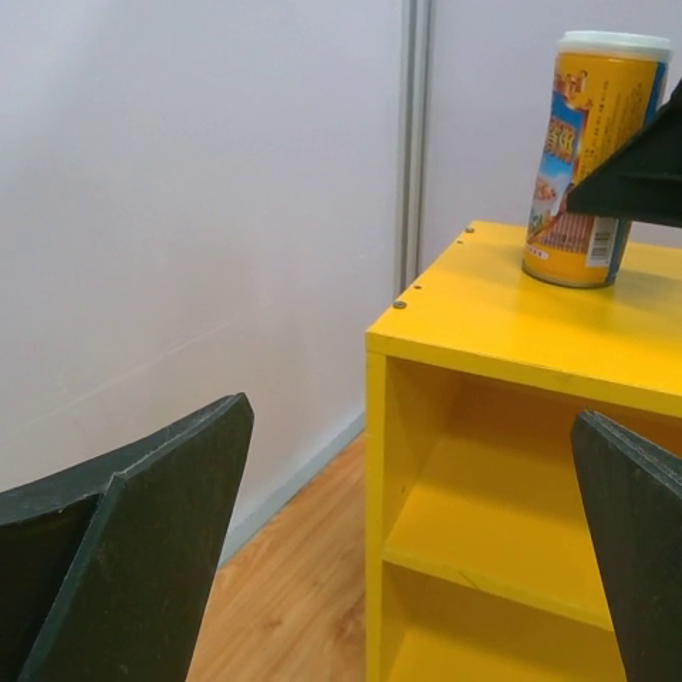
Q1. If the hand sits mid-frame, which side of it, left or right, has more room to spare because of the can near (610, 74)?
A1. left

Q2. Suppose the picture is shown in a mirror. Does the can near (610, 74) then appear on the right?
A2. no

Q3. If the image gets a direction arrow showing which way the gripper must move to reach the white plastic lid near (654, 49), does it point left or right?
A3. right

